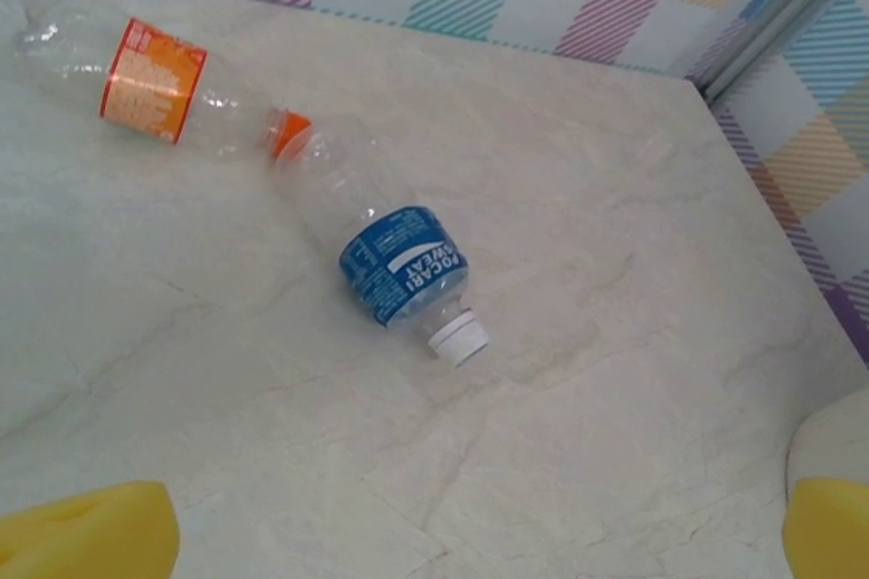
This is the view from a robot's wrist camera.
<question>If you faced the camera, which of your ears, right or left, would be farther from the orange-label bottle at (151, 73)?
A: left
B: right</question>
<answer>A</answer>
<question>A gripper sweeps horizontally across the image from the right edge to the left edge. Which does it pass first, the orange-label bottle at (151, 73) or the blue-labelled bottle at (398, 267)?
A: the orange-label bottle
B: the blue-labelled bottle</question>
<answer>B</answer>
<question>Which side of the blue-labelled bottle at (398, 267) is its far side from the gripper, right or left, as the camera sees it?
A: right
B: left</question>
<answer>B</answer>
